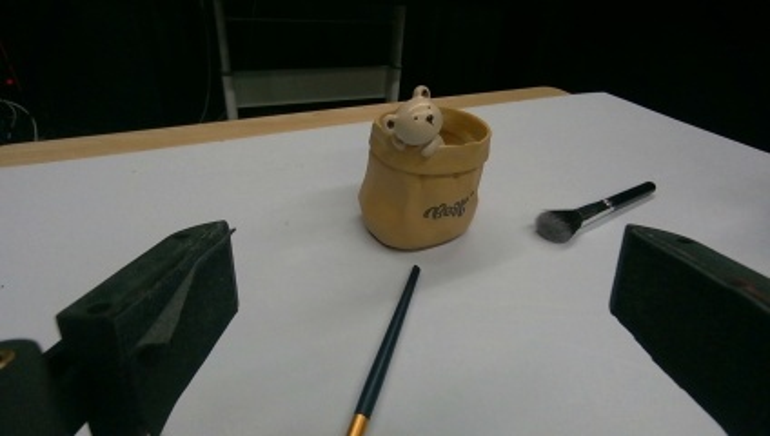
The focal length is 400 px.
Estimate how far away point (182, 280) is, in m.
0.068
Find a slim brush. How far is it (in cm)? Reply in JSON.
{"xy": [556, 222], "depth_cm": 28.7}
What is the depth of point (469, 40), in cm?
178.5
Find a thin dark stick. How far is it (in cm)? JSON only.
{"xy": [375, 376], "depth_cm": 18.8}
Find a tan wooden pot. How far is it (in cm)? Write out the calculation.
Pixel: (418, 195)
Edge pixels: (367, 167), (476, 188)
Span in the image = √((476 - 367)² + (188 - 167)²) = 111 px
Real span ≈ 7.4 cm
Depth = focal length · real span / span in the image = 400 · 7.4 / 111 = 26.7 cm
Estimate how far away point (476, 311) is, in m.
0.232
